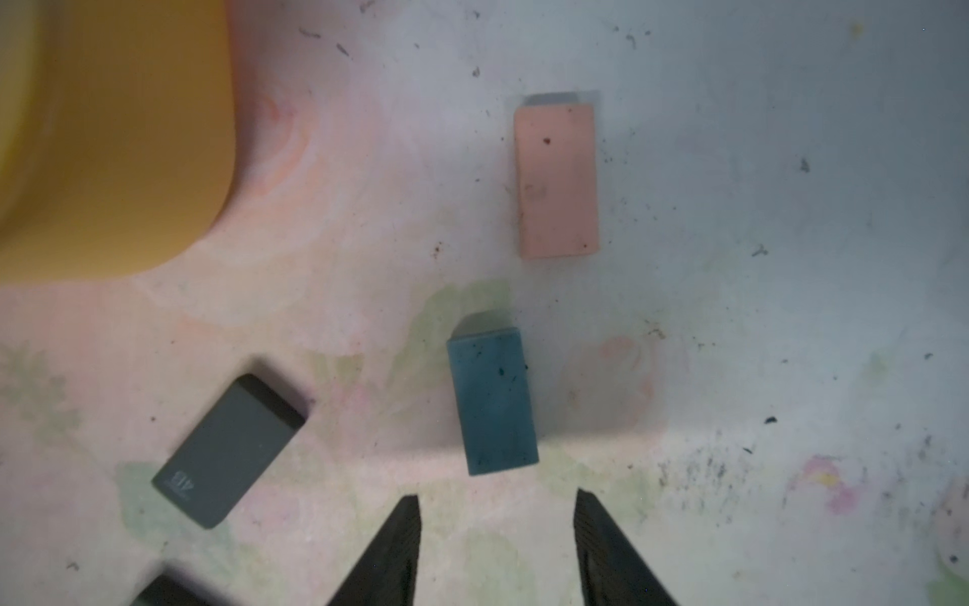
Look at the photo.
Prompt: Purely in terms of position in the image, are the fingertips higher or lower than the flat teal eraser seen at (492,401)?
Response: In the image, the fingertips appear lower than the flat teal eraser seen at (492,401).

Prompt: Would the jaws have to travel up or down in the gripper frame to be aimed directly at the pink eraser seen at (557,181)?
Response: It's up.

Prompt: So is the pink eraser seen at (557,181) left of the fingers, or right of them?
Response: From what I can see, right.

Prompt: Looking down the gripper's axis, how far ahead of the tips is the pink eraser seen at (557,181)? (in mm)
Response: Approximately 54 millimetres.

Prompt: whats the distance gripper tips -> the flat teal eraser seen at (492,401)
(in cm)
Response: Around 3.0 centimetres, I'd say.

